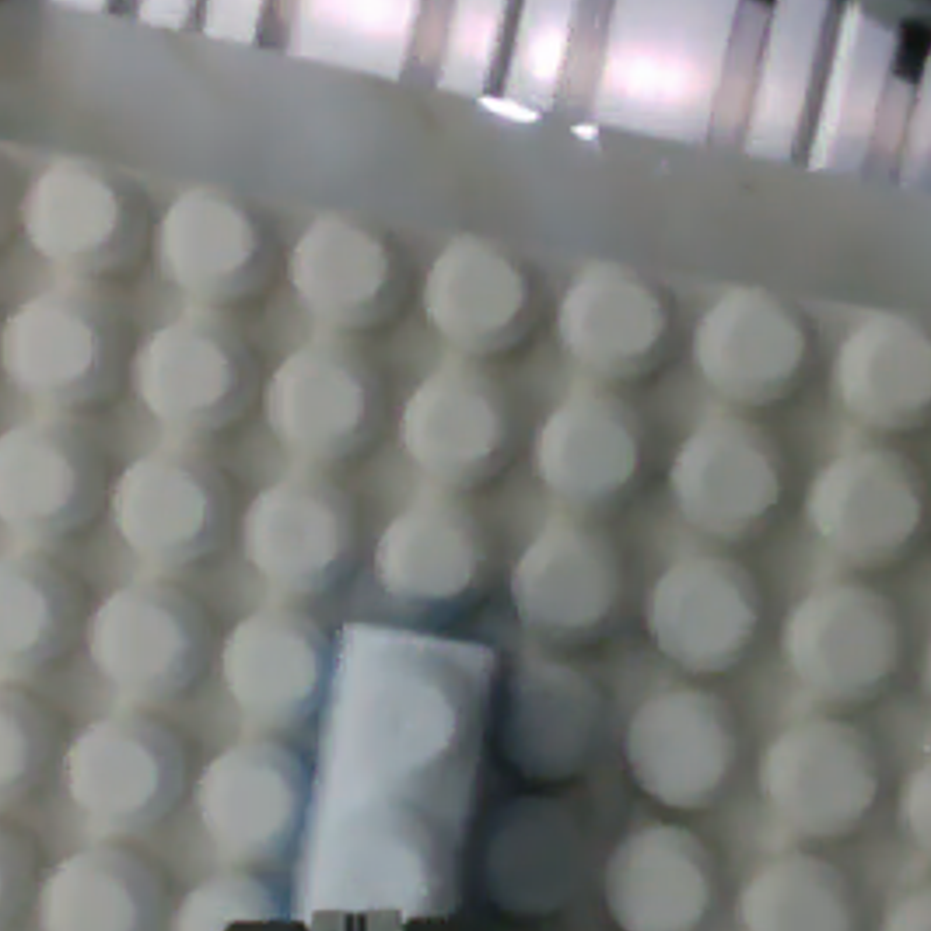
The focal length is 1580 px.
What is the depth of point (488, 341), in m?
0.364
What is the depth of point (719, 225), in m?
0.401
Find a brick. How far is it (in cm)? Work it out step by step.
Pixel: (400, 775)
Edge pixels: (317, 767), (480, 791)
Size in the image = √((480 − 317)² + (791 − 767)²) = 165 px
Physical size ≈ 3.6 cm
Depth = focal length × physical size / size in the image = 1580 × 3.6 / 165 = 34.5 cm
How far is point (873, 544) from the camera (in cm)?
35.9
